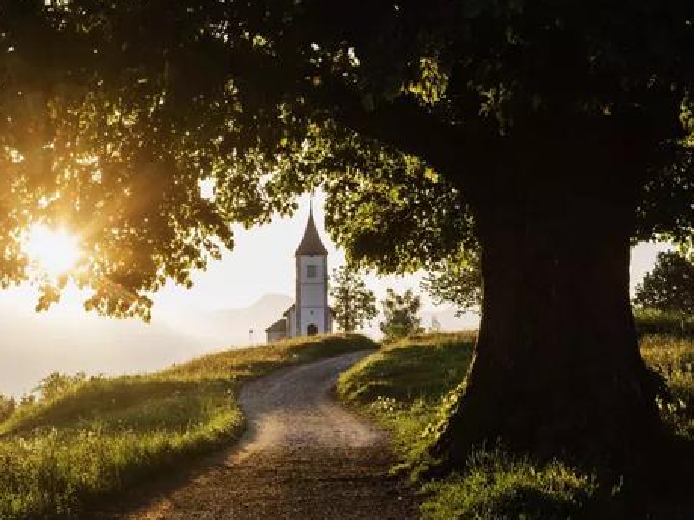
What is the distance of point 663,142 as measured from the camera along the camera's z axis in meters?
11.9

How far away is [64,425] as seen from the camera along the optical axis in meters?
23.1

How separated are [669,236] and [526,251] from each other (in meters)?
9.31

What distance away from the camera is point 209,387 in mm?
27382

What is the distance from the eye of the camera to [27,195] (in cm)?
1089

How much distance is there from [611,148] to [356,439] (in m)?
7.79

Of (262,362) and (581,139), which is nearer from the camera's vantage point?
(581,139)

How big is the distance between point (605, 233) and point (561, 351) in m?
1.77

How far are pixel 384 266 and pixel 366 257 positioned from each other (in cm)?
56

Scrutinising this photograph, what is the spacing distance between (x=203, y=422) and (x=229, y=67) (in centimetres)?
1053

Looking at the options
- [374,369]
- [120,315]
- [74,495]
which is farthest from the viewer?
[374,369]

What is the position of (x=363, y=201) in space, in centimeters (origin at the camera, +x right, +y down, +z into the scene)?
(37, -130, 1748)

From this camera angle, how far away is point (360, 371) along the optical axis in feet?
92.3

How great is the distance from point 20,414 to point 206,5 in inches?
929

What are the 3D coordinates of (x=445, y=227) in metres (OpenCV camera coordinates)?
(2.07, -0.68, 16.56)

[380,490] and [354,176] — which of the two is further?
[354,176]

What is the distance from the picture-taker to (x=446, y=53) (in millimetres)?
7681

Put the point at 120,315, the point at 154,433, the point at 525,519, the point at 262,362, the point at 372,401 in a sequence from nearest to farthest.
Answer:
the point at 525,519, the point at 120,315, the point at 154,433, the point at 372,401, the point at 262,362

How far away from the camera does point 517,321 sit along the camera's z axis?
11064mm

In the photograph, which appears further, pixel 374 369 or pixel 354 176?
pixel 374 369

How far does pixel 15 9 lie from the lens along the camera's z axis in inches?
284

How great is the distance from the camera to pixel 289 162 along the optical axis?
53.0 ft

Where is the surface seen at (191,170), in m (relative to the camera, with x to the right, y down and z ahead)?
(-2.44, -1.41, 12.19)
